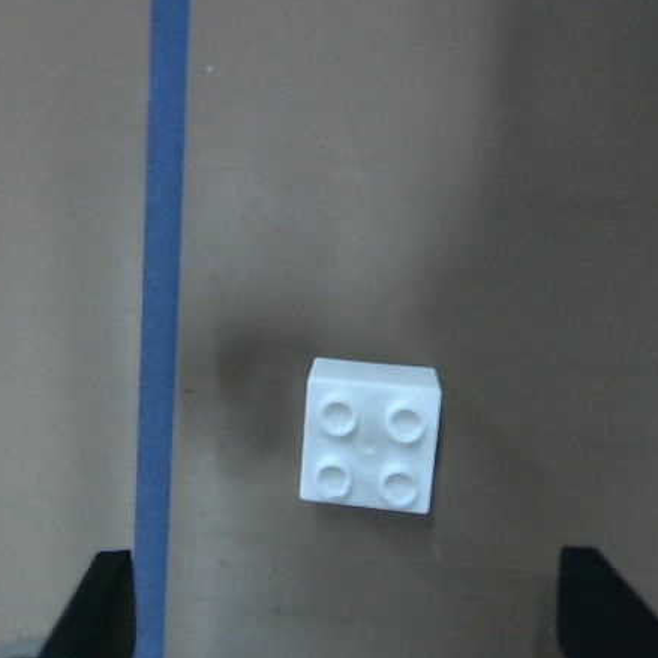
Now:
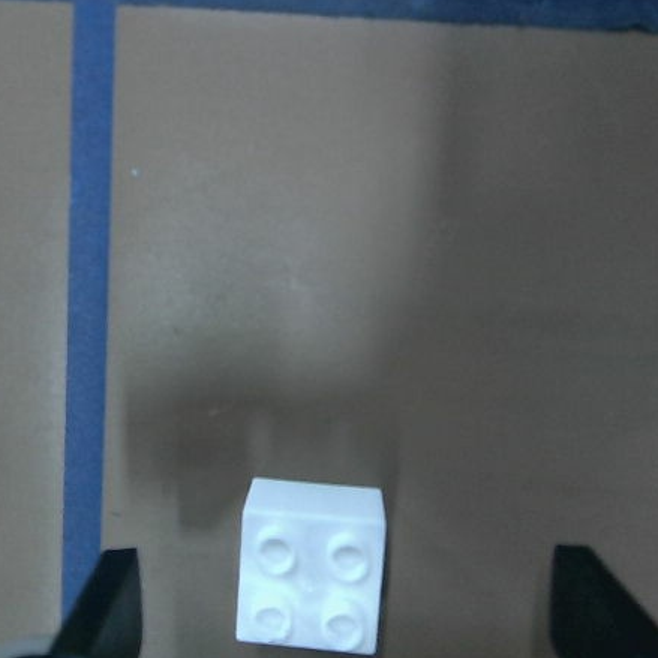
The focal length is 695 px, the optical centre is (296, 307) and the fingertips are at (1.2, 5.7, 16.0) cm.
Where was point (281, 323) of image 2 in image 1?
[343, 210]
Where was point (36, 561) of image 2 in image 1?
[114, 434]
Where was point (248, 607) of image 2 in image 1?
[311, 466]
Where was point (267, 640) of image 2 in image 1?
[328, 498]
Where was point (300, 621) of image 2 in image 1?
[359, 480]
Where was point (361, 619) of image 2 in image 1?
[417, 479]
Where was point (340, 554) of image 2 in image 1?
[399, 418]
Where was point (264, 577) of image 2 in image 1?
[327, 439]
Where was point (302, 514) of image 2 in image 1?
[362, 383]
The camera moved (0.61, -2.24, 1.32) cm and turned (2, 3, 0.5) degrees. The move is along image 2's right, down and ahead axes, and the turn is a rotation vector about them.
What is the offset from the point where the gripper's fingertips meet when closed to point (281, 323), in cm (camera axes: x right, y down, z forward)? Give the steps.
In image 1: (343, 210)
Lens distortion: small
With the camera's turn undone = (343, 210) rotated by (-2, -3, -0.5) degrees = (306, 235)
Shift in y = 235 - 323 = -88 px
Pixels from centre = 235 - 307 = -72 px
Depth = (focal length × move down - pixels from centre × move ahead) / shift = (695 × (-2.24) - (-72) × 1.32) / (-88) = (-1556.8 - (-95.04)) / (-88) = -1461.76 / (-88) = 16.6 cm
Right of the camera = (x - centre x) × depth / focal length = (281 - 296) × 16.6 / 695 = -0.4 cm
Down from the camera = (y - centre y) × depth / focal length = (323 - 307) × 16.6 / 695 = 0.4 cm
From the fingertips = (right, down, depth) - fingertips = (-0.4, 0.4, 16.6) - (1.2, 5.7, 16.0) = (-1.6, -5.3, 0.6) cm
Would the fingertips close on that exact spot? no
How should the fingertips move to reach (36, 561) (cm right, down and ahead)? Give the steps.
In image 1: (114, 434)
Lens distortion: small
With the camera's turn undone = (114, 434) rotated by (-2, -3, -0.5) degrees = (74, 463)
Shift in y = 463 - 561 = -98 px
Pixels from centre = 463 - 307 = 156 px
Depth = (focal length × move down - pixels from centre × move ahead) / shift = (695 × (-2.24) - 156 × 1.32) / (-98) = (-1556.8 - 205.92) / (-98) = -1762.72 / (-98) = 18.0 cm
Right of the camera = (x - centre x) × depth / focal length = (36 - 296) × 18.0 / 695 = -6.7 cm
Down from the camera = (y - centre y) × depth / focal length = (561 - 307) × 18.0 / 695 = 6.6 cm
From the fingertips = (right, down, depth) - fingertips = (-6.7, 6.6, 18.0) - (1.2, 5.7, 16.0) = (-7.9, 0.9, 2.0) cm
Would the fingertips close on that exact spot? no
